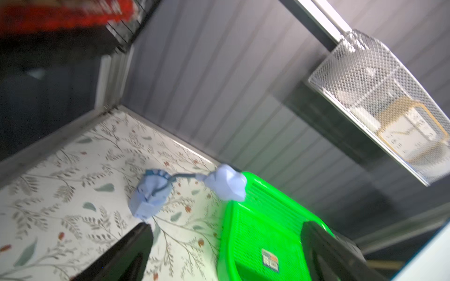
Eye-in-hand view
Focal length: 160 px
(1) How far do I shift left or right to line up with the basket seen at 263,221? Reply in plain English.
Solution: The left/right gap between the gripper fingers and the basket seen at 263,221 measures 12 cm right.
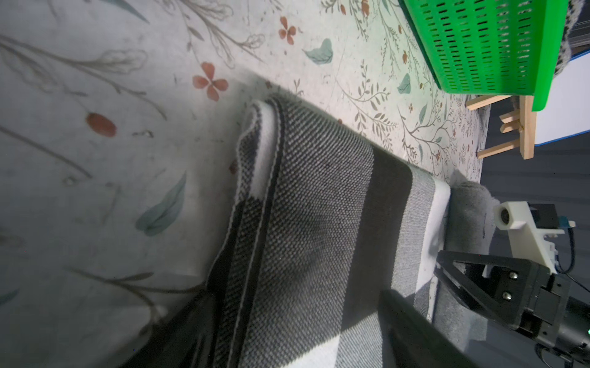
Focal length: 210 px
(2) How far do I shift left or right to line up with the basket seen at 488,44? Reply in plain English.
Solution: The left/right gap between the gripper fingers and the basket seen at 488,44 measures 17 cm right.
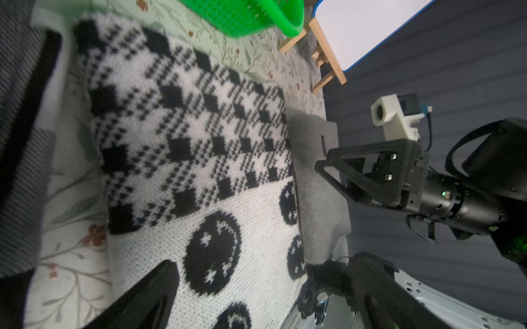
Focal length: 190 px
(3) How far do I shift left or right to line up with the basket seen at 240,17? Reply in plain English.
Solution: The left/right gap between the gripper fingers and the basket seen at 240,17 measures 3 cm left.
